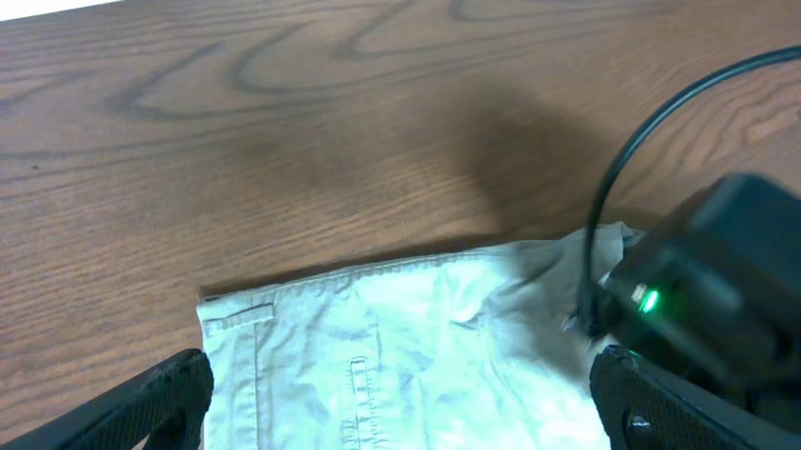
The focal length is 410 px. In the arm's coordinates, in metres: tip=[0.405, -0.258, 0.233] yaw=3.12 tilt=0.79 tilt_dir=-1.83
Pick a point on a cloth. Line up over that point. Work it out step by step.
Cloth: pixel (407, 354)
Going straight down, the gripper lands at: (333, 359)
Offset right in the picture ≈ 0.056 m
Offset up in the picture ≈ 0.004 m
Picture right, in the arm's axes = (cos(yaw), sin(yaw)) = (cos(3.12), sin(3.12)) = (-1.000, 0.022)
Picture up, in the arm's axes = (-sin(yaw), cos(yaw)) = (-0.022, -1.000)
Move = offset right · picture right + offset up · picture up = 0.056 · (-1.000, 0.022) + 0.004 · (-0.022, -1.000) = (-0.056, -0.003) m
Target = tip + move = (0.405, -0.258) + (-0.056, -0.003) = (0.349, -0.261) m
Length of the move = √((-0.056)² + (-0.003)²) = 0.056 m
Lined up before the move (within 0.02 m)? 0.056 ≥ 0.02, so no
